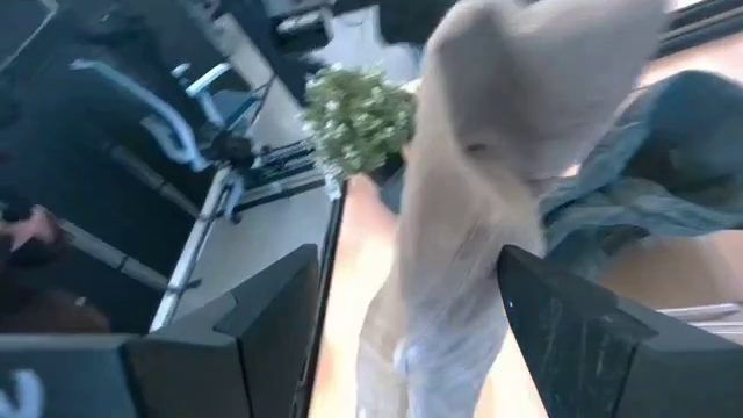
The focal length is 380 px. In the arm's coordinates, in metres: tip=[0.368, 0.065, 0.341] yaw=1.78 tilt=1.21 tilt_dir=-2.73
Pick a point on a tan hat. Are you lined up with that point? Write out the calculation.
Tan hat: at (477, 199)
Going straight down, the gripper lands at: (441, 317)
Gap right in the image ~ 0.024 m
Gap up in the image ~ 0.016 m
Image right, in the arm's axes = (cos(yaw), sin(yaw)) = (cos(1.78), sin(1.78)) = (-0.208, 0.978)
Image up, in the arm's axes = (-sin(yaw), cos(yaw)) = (-0.978, -0.208)
Move = gap right * image right + gap up * image up = 0.024 * (-0.208, 0.978) + 0.016 * (-0.978, -0.208) = (-0.021, 0.020) m
Goal = tip + move = (0.368, 0.065) + (-0.021, 0.020) = (0.347, 0.085) m
Length of the move = sqrt((-0.021)**2 + 0.020**2) = 0.029 m
Lined up (within 0.02 m)? 0.029 >= 0.02, so no
